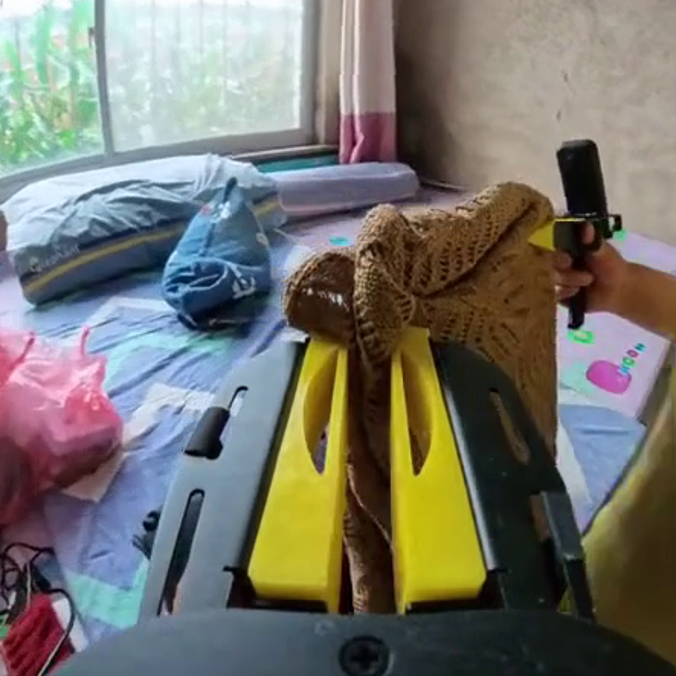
Point column 338, row 211 lies at roughly 2.31 meters from the camera.
Of point column 544, row 124 and point column 464, row 170, the more remote from the camera is point column 464, row 170.
When point column 113, row 214 and point column 284, row 135 are compared by distance to the camera, the closer is point column 113, row 214.
Of point column 51, row 208 and point column 222, row 299, the one in front from the camera's view is point column 222, row 299.
